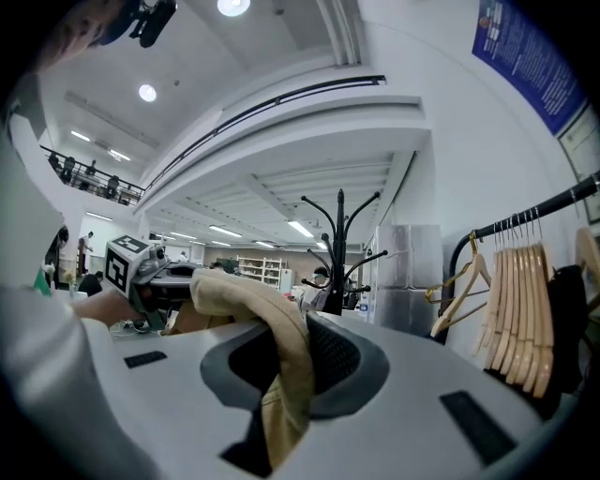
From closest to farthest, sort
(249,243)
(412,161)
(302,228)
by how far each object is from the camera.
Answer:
(412,161)
(302,228)
(249,243)

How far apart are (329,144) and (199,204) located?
10.567ft

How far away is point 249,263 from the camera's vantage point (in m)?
5.129

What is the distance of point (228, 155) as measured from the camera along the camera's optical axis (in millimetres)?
1287

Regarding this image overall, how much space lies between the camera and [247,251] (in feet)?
16.939

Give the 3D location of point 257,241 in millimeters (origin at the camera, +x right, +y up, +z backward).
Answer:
(-1465, -15, -4820)

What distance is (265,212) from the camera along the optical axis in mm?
3266

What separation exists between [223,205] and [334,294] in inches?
131.09

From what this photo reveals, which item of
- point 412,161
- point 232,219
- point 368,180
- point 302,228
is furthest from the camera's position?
point 232,219

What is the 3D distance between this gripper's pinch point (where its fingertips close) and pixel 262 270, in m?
5.208

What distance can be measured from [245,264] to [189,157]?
4.190 metres

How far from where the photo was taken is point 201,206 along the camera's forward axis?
2947 millimetres

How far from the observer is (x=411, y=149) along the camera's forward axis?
2.767ft

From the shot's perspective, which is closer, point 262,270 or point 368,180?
point 368,180

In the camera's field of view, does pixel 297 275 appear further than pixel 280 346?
Yes

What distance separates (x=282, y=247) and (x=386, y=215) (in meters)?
3.548

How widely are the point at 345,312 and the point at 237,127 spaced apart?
2.067m

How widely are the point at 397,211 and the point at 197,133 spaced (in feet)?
15.971

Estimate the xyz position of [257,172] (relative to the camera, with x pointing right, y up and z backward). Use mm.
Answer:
(-583, 958, -1812)

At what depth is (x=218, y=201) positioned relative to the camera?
2.787 m

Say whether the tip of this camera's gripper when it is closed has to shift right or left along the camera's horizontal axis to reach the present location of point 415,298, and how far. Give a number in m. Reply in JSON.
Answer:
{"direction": "right", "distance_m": 0.596}

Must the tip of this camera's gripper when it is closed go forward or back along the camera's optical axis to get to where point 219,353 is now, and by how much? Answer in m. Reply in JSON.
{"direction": "back", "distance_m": 0.060}

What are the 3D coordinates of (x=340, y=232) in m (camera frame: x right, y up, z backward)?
(0.162, 0.031, -0.542)

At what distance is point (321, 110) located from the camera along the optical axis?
2.996ft

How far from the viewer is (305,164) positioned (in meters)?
1.612

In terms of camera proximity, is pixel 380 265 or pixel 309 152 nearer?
pixel 380 265

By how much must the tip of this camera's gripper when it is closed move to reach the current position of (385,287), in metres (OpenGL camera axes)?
(0.450, -0.185, -0.537)
